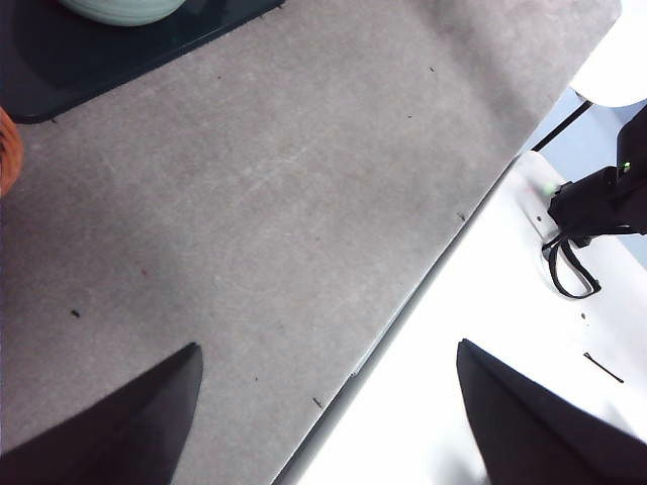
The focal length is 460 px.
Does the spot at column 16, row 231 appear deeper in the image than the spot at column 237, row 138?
Nope

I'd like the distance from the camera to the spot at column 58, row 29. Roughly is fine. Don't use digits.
Thirty centimetres

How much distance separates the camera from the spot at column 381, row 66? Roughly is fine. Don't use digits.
Forty-four centimetres

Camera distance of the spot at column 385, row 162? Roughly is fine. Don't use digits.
Forty centimetres

